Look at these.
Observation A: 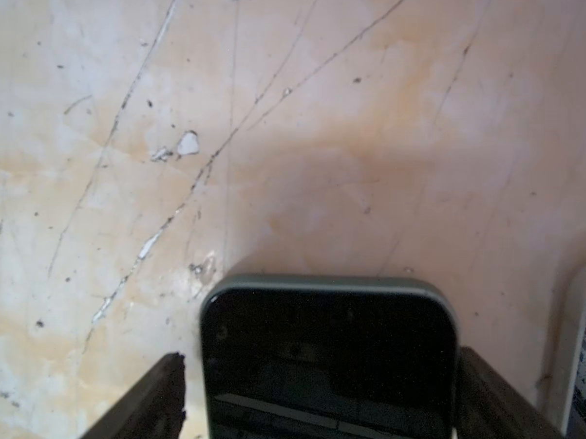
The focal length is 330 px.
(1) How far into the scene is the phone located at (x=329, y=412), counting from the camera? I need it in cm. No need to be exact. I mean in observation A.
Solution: 10
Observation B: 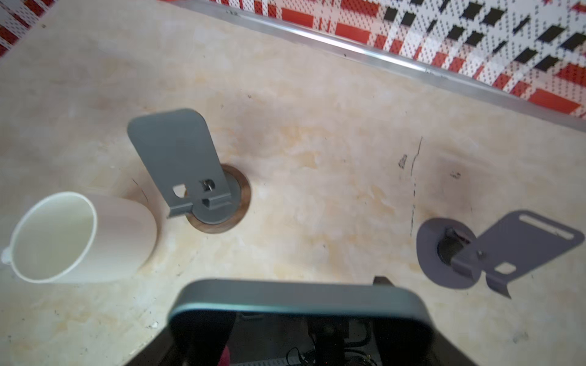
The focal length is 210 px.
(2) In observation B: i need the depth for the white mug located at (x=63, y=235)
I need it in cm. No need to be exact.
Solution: 23
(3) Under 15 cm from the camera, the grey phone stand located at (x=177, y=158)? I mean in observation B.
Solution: no
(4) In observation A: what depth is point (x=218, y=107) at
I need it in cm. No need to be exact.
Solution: 9
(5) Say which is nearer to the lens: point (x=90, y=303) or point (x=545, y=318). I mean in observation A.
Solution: point (x=545, y=318)
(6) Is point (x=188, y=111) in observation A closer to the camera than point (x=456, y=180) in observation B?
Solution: yes
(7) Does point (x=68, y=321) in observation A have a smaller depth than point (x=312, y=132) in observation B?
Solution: yes
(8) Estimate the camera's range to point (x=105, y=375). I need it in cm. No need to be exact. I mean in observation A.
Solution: 12
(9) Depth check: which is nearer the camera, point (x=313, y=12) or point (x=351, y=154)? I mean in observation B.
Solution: point (x=351, y=154)
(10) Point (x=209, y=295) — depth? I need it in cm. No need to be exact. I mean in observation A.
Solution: 10
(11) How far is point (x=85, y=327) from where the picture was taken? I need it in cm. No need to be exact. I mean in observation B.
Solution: 25
